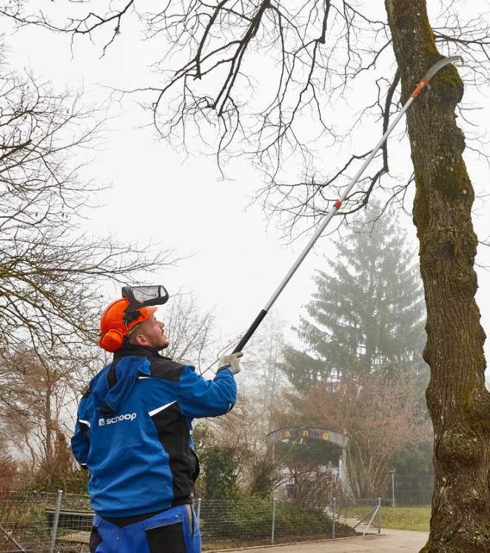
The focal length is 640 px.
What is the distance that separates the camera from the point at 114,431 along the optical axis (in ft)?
9.70

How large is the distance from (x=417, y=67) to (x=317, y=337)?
104ft

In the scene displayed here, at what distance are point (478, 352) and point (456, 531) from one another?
1.28m

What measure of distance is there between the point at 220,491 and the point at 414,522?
11.9m

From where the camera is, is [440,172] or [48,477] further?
[48,477]

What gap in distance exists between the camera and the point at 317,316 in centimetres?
3753

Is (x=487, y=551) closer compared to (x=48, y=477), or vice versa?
(x=487, y=551)

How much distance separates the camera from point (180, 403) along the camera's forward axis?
2906mm

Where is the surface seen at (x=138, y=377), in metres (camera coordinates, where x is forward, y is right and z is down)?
(2.94, -0.49, 0.47)

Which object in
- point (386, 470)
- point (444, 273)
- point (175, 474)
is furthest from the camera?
point (386, 470)

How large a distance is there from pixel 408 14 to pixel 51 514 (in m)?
9.19

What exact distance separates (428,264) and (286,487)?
550 inches

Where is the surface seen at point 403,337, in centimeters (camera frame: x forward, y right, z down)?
(3594, 895, 346)

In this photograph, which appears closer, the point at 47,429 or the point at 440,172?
the point at 440,172

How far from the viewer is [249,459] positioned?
16766mm

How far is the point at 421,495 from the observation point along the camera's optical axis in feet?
104

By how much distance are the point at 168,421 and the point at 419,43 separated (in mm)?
4398

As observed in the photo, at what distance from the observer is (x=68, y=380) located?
9.56 m

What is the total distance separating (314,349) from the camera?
120 feet

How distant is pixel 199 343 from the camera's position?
22891mm

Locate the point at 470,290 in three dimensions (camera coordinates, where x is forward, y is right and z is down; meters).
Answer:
(4.93, 1.74, 0.11)

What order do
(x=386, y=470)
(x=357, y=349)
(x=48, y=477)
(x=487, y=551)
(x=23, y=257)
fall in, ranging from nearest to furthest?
(x=487, y=551) → (x=23, y=257) → (x=48, y=477) → (x=386, y=470) → (x=357, y=349)

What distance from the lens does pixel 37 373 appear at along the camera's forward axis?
10930 mm
